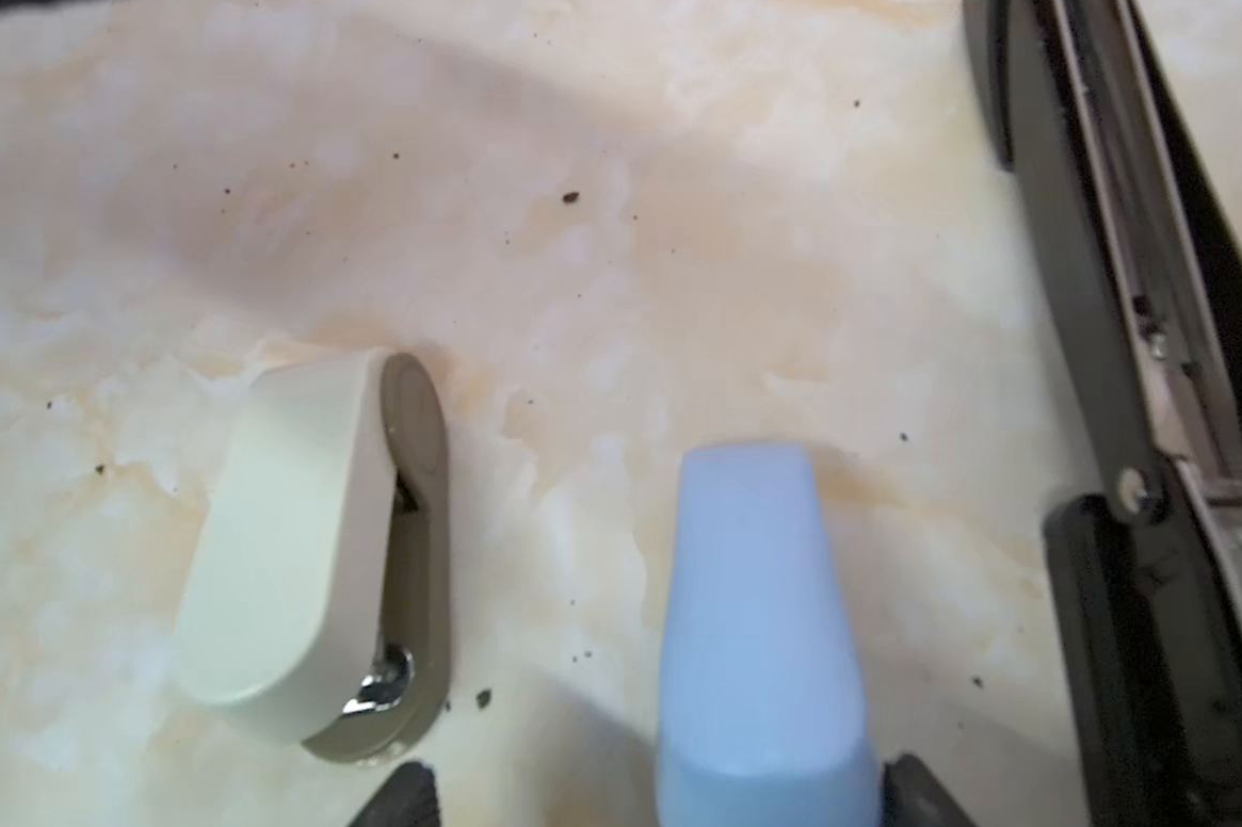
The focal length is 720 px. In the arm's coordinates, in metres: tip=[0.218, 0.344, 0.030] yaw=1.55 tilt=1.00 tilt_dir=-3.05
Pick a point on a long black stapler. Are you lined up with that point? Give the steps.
Long black stapler: pixel (1162, 325)
Spot straight below the gripper: (668, 802)
Gap right in the image ≈ 0.082 m
Gap up in the image ≈ 0.059 m
Image right, in the arm's axes = (cos(yaw), sin(yaw)) = (cos(1.55), sin(1.55)) = (0.021, 1.000)
Image up, in the arm's axes = (-sin(yaw), cos(yaw)) = (-1.000, 0.021)
Move = gap right × image right + gap up × image up = 0.082 × (0.021, 1.000) + 0.059 × (-1.000, 0.021) = (-0.057, 0.083) m
Goal = tip + move = (0.218, 0.344) + (-0.057, 0.083) = (0.161, 0.427) m
Distance to move = √((-0.057)² + 0.083²) = 0.101 m
Lined up (within 0.02 m)? 0.101 ≥ 0.02, so no
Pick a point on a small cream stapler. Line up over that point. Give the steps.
Small cream stapler: pixel (320, 546)
Spot straight below the gripper: (668, 802)
Gap right in the image ≈ -0.044 m
Gap up in the image ≈ 0.029 m
Image right, in the arm's axes = (cos(yaw), sin(yaw)) = (cos(1.55), sin(1.55)) = (0.021, 1.000)
Image up, in the arm's axes = (-sin(yaw), cos(yaw)) = (-1.000, 0.021)
Move = gap right × image right + gap up × image up = -0.044 × (0.021, 1.000) + 0.029 × (-1.000, 0.021) = (-0.030, -0.043) m
Goal = tip + move = (0.218, 0.344) + (-0.030, -0.043) = (0.188, 0.301) m
Distance to move = √((-0.030)² + (-0.043)²) = 0.052 m
Lined up before moving (within 0.02 m)? 0.052 ≥ 0.02, so no
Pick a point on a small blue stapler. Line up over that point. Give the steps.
Small blue stapler: pixel (760, 690)
Spot straight below the gripper: (668, 802)
Gap right in the image ≈ 0.017 m
Gap up in the image ≈ 0.008 m
Image right, in the arm's axes = (cos(yaw), sin(yaw)) = (cos(1.55), sin(1.55)) = (0.021, 1.000)
Image up, in the arm's axes = (-sin(yaw), cos(yaw)) = (-1.000, 0.021)
Move = gap right × image right + gap up × image up = 0.017 × (0.021, 1.000) + 0.008 × (-1.000, 0.021) = (-0.008, 0.017) m
Goal = tip + move = (0.218, 0.344) + (-0.008, 0.017) = (0.210, 0.361) m
Distance to move = √((-0.008)² + 0.017²) = 0.019 m
Lined up before moving (within 0.02 m)? 0.019 < 0.02, so yes
